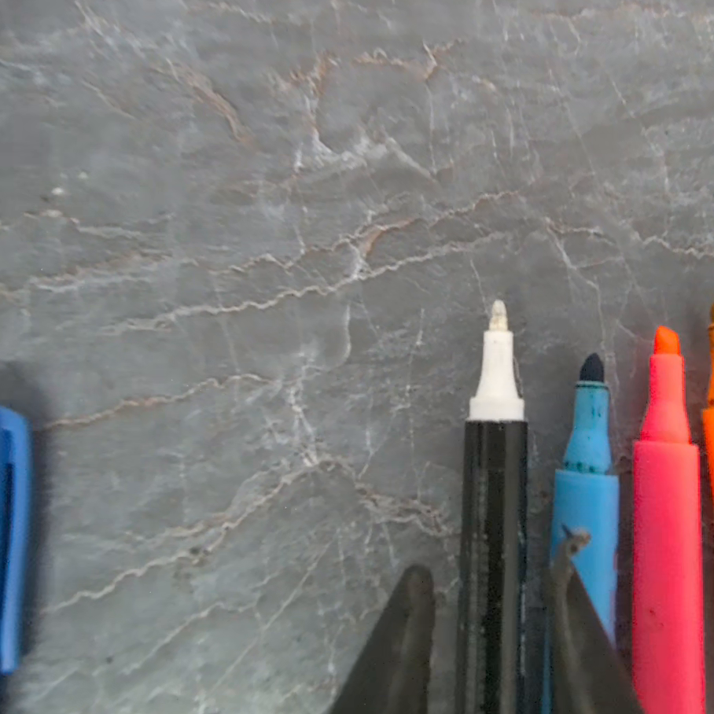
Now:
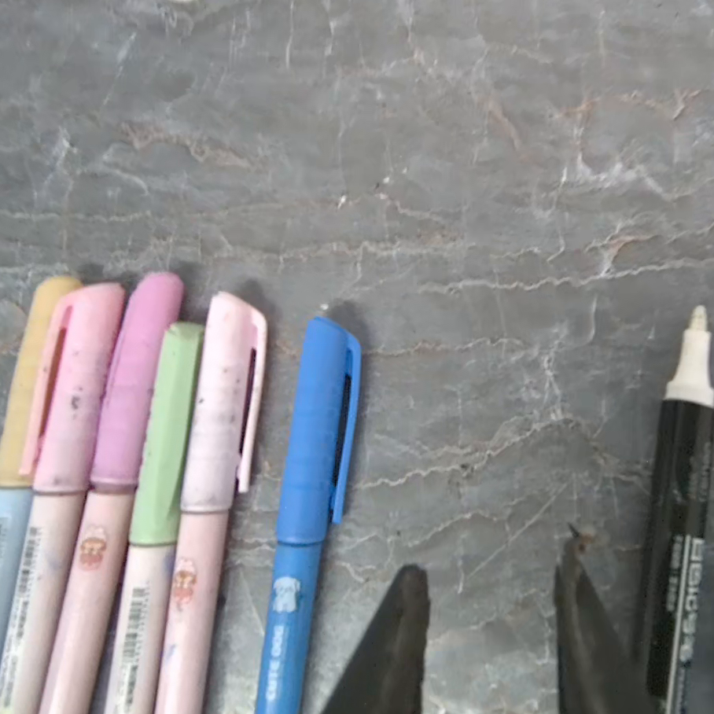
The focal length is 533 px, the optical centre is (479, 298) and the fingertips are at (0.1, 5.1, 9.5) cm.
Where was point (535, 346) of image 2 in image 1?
[277, 378]
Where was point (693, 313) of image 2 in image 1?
[491, 310]
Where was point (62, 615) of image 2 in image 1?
out of view
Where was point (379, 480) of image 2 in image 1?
[76, 595]
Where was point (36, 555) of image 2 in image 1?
out of view
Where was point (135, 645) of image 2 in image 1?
out of view
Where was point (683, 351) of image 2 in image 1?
[484, 359]
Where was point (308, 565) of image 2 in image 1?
out of view
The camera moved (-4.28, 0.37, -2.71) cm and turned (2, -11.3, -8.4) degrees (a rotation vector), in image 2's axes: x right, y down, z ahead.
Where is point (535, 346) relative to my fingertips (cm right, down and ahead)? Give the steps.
Match in image 1: (277, 378)
Lens distortion: small
With the camera's turn undone = (277, 378) rotated by (-2, 11.3, 8.4) degrees = (379, 371)
Shift in x = 379 - 535 = -156 px
Pixels from centre = 379 - 479 = -100 px
Depth = (focal length * move right - pixels from centre * move ahead) / shift = (533 * (-4.28) - (-100) * (-2.71)) / (-156) = (-2281.24 - 271) / (-156) = -2552.24 / (-156) = 16.4 cm
Right of the camera = (x - centre x) * depth / focal length = (535 - 479) * 16.4 / 533 = 1.7 cm
Down from the camera = (y - centre y) * depth / focal length = (346 - 298) * 16.4 / 533 = 1.5 cm
From the fingertips = (right, down, depth) - fingertips = (1.7, 1.5, 16.4) - (0.1, 5.1, 9.5) = (1.6, -3.6, 6.9) cm
Between the fingers? no
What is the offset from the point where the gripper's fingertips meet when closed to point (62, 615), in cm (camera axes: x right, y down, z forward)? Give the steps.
Match in image 1: out of view, so can't triangulate
Estimated depth ≈ 14.6 cm
Right of the camera ≈ -11.5 cm
Down from the camera ≈ 8.1 cm
From the fingertips = (right, down, depth) - fingertips = (-11.5, 8.1, 14.6) - (0.1, 5.1, 9.5) = (-11.6, 3.0, 5.1) cm
Between the fingers? no
